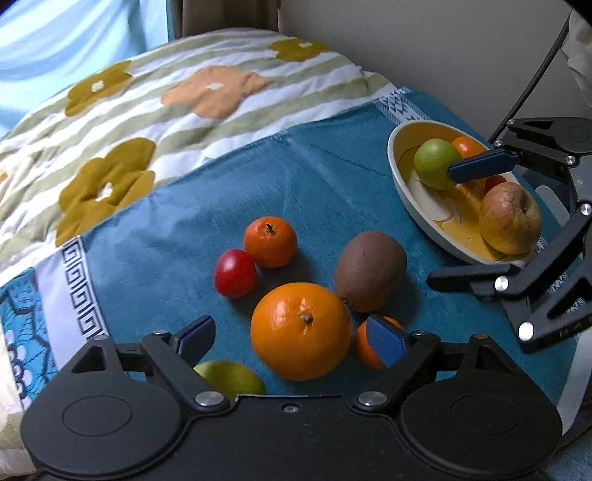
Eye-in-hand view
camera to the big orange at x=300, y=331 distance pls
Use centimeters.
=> 14.3 centimeters
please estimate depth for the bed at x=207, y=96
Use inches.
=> 24.0 inches
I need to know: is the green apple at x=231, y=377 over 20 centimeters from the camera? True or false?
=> False
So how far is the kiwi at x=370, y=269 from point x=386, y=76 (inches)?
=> 40.2 inches
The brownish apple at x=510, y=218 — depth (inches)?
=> 7.4 inches
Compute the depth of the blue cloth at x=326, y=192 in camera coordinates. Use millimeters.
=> 250 millimeters
